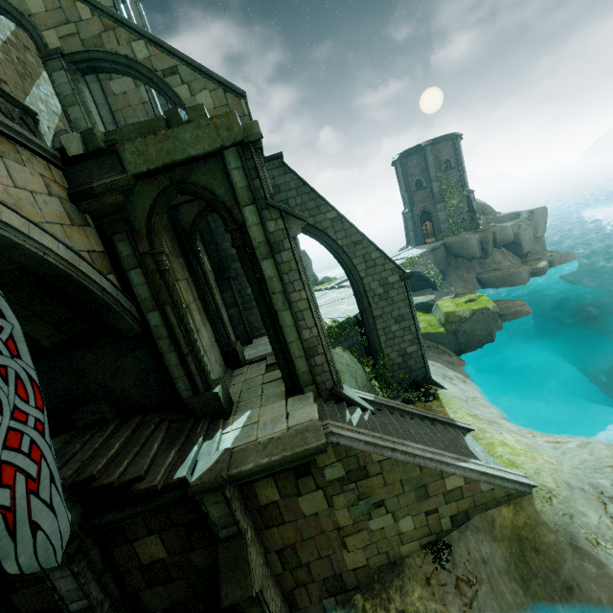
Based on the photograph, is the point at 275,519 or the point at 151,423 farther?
the point at 151,423

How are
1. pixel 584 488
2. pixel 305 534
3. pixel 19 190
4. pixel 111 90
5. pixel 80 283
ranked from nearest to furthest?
pixel 19 190
pixel 80 283
pixel 305 534
pixel 584 488
pixel 111 90

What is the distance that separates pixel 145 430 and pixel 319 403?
4.79m

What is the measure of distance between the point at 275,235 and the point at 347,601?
9.90 meters

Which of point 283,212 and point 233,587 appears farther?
point 283,212

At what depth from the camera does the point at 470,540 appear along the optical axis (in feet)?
25.6

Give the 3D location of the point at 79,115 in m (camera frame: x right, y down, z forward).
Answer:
(-7.91, -6.67, 10.70)

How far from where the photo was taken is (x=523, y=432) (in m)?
11.4

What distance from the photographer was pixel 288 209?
8.17 metres

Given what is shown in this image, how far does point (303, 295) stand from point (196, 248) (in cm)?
586

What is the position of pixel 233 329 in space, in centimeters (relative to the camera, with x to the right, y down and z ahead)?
(-388, 119, 1625)

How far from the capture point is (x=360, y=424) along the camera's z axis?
851 cm

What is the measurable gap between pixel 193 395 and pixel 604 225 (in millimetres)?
84837

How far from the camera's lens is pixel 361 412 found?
9.06 meters

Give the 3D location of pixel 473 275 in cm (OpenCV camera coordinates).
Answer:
(1625, -303, 2980)

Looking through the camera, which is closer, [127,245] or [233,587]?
[233,587]

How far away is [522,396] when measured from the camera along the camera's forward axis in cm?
1459

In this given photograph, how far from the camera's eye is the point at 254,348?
15516 mm

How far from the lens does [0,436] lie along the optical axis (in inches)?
167

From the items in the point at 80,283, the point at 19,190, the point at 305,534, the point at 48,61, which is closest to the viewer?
the point at 19,190

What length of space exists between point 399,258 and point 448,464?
2367 centimetres

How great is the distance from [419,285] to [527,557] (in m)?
25.9

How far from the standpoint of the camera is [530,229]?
3161 cm
